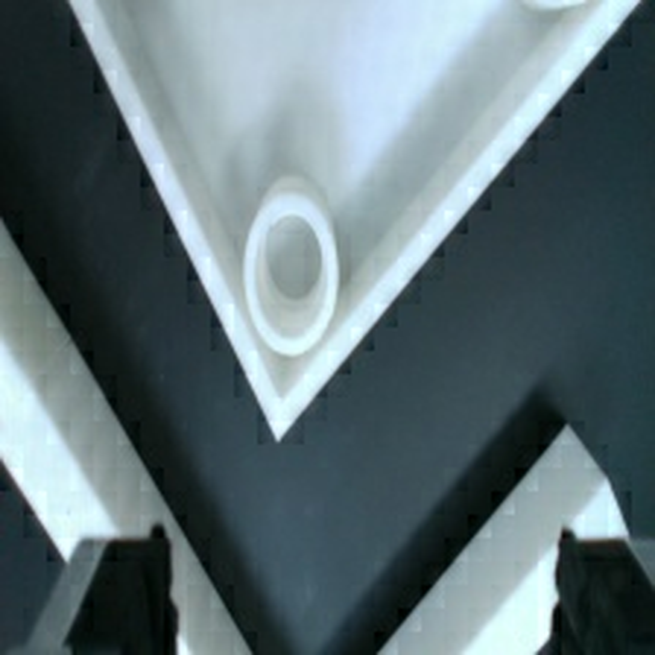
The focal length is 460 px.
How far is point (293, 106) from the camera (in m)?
0.175
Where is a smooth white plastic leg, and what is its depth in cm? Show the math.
Pixel: (290, 326)
Edges: (244, 267), (337, 267)
Size in pixels = 337 - 244 = 93 px
Actual size ≈ 3.2 cm
Depth = focal length · actual size / size in pixels = 460 · 3.2 / 93 = 15.8 cm
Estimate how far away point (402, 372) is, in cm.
19.7
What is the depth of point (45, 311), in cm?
18.1
